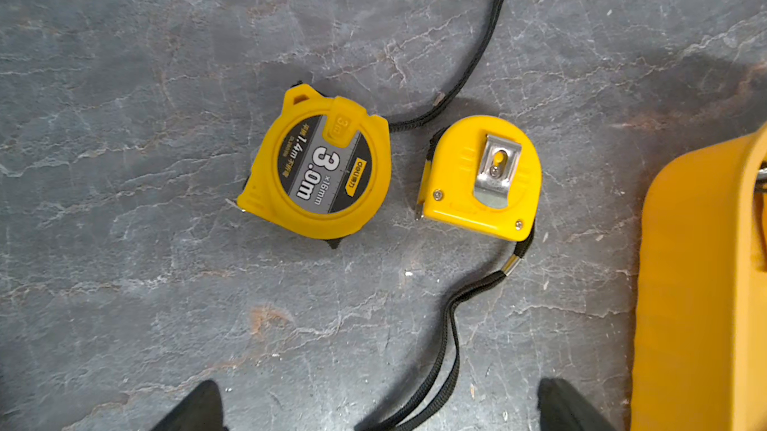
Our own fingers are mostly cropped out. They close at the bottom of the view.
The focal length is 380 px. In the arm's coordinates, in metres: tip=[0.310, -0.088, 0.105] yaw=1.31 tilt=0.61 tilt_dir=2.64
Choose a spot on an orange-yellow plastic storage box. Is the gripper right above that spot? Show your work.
Orange-yellow plastic storage box: at (742, 360)
Going straight down, the gripper lands at: (347, 324)
Offset right in the picture ≈ 0.150 m
Offset up in the picture ≈ -0.006 m
Picture right, in the arm's axes = (cos(yaw), sin(yaw)) = (cos(1.31), sin(1.31)) = (0.258, 0.966)
Picture up, in the arm's axes = (-sin(yaw), cos(yaw)) = (-0.966, 0.258)
Move = offset right · picture right + offset up · picture up = 0.150 · (0.258, 0.966) + (-0.006) · (-0.966, 0.258) = (0.044, 0.143) m
Target = tip + move = (0.310, -0.088) + (0.044, 0.143) = (0.354, 0.055) m
Length of the move = √(0.044² + 0.143²) = 0.150 m
Lined up (within 0.02 m)? 0.150 ≥ 0.02, so no
